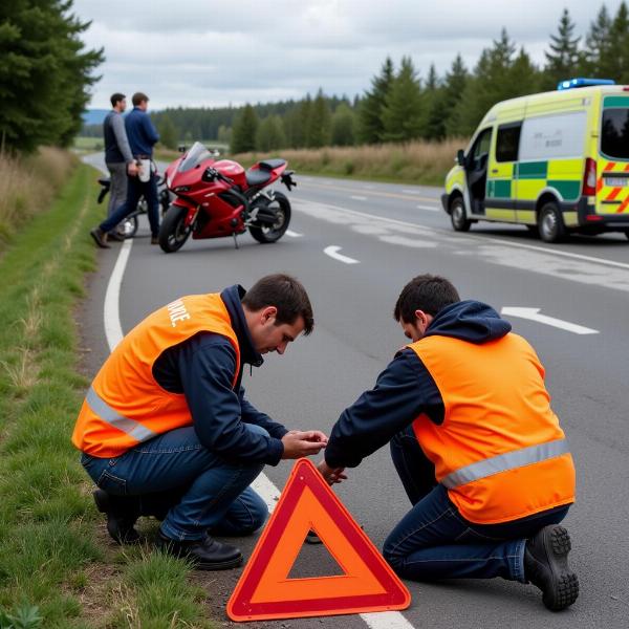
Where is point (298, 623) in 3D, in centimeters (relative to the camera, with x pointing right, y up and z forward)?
(-6, -110, 378)

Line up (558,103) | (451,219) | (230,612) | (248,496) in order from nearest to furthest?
(230,612), (248,496), (558,103), (451,219)

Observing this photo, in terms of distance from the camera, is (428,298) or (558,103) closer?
(428,298)

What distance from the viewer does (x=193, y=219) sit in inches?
634

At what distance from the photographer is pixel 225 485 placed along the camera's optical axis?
166 inches

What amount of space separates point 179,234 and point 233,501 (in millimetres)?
12112

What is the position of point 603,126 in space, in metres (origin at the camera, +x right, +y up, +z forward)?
(4.33, 2.82, 15.86)

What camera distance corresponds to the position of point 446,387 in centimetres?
391

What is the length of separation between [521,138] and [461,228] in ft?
8.65

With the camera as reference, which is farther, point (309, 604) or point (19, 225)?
point (19, 225)

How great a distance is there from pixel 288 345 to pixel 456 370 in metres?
5.09

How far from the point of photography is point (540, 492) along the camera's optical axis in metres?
3.90

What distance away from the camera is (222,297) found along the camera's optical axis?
4.20m

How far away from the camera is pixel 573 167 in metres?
16.1

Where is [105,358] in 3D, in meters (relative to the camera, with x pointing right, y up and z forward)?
(-1.63, -0.34, 8.23)

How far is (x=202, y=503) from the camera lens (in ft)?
13.8

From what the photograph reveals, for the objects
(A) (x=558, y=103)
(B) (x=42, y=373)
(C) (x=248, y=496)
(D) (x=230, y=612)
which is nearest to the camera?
(D) (x=230, y=612)

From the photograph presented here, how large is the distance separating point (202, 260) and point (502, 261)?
13.9ft

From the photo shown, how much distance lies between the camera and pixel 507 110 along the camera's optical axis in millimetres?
18219

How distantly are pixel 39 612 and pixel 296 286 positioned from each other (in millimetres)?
1521

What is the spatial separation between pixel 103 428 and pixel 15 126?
24757 millimetres

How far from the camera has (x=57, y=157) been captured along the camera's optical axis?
42.1m

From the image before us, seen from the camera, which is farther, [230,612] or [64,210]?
[64,210]
